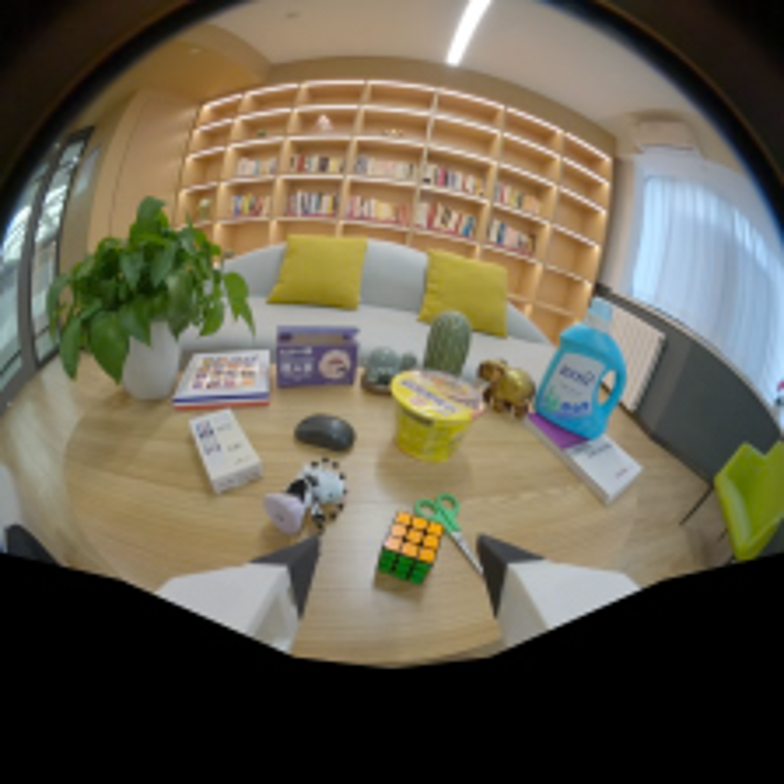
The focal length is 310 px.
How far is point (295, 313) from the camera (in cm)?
114.4
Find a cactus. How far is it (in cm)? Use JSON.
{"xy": [449, 334], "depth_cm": 54.5}
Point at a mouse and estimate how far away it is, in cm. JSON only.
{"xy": [323, 432], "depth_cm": 44.0}
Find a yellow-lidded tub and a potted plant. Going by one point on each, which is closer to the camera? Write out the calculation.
Yellow-lidded tub: at (435, 411), depth ~ 40.5 cm
Potted plant: at (152, 302), depth ~ 34.9 cm
Depths: 34.9 < 40.5
Closer: potted plant
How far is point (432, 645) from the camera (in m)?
0.22
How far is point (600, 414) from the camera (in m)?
0.52
